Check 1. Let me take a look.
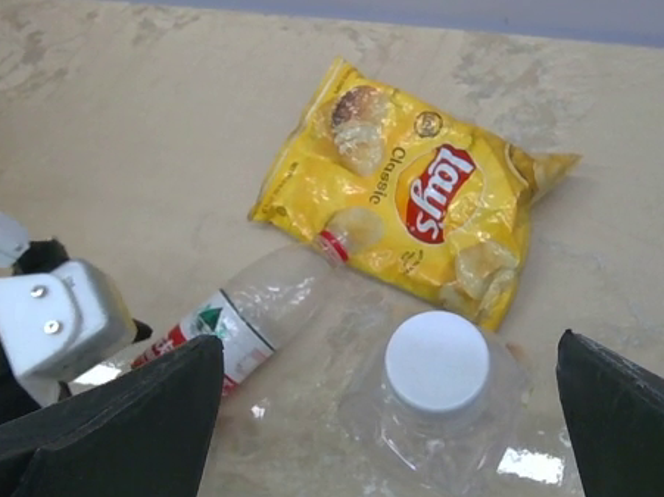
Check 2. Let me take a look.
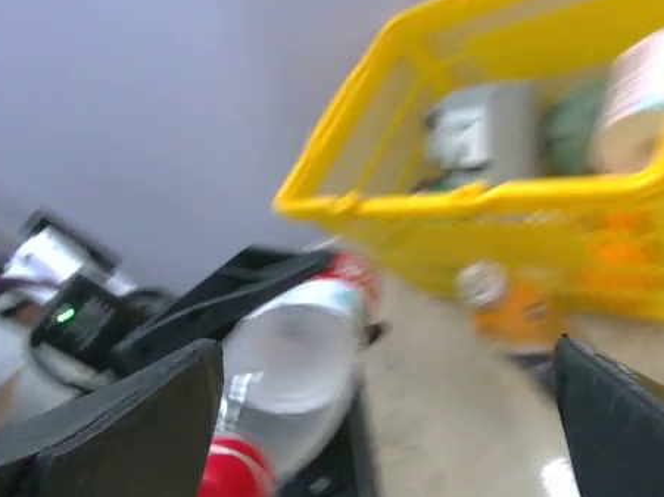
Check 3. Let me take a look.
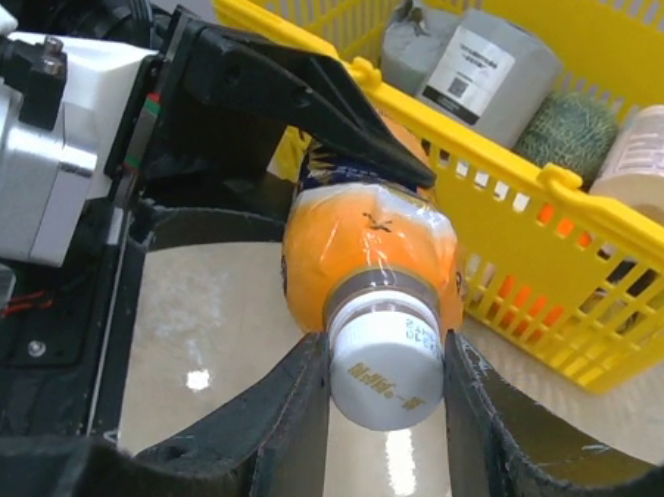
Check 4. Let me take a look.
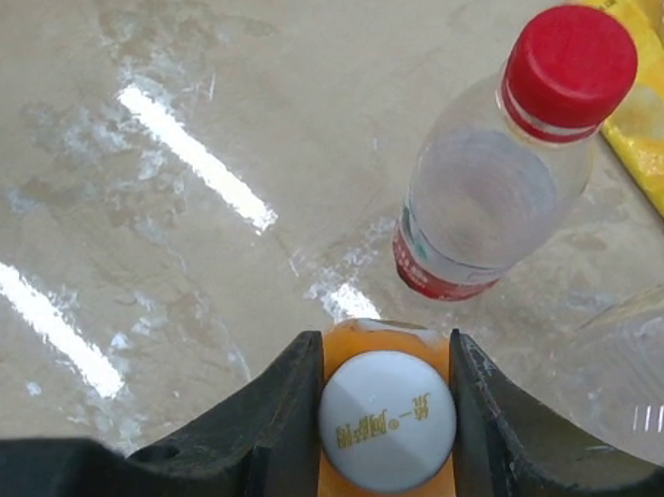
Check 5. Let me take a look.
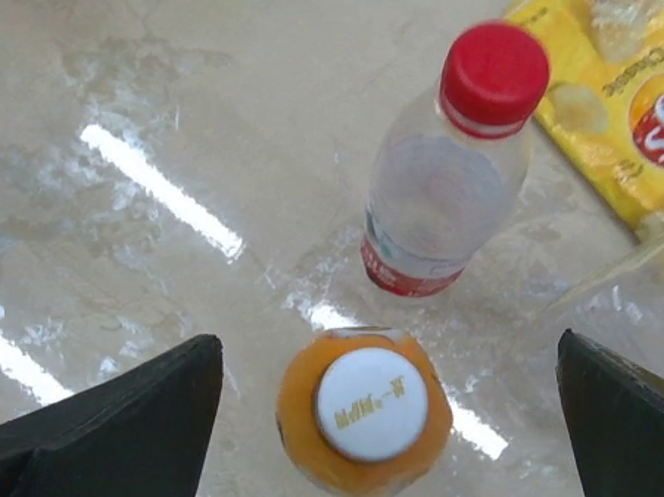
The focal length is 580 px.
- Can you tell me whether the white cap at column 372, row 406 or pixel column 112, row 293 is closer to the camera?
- The white cap at column 372, row 406
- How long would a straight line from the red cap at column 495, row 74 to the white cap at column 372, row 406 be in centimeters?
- Approximately 10.6 cm
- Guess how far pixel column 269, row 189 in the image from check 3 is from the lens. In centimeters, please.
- Approximately 27.3 cm
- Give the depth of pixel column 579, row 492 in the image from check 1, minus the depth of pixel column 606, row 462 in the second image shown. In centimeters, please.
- 27.3 cm
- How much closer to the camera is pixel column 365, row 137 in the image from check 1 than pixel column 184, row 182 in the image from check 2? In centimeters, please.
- 34.5 cm
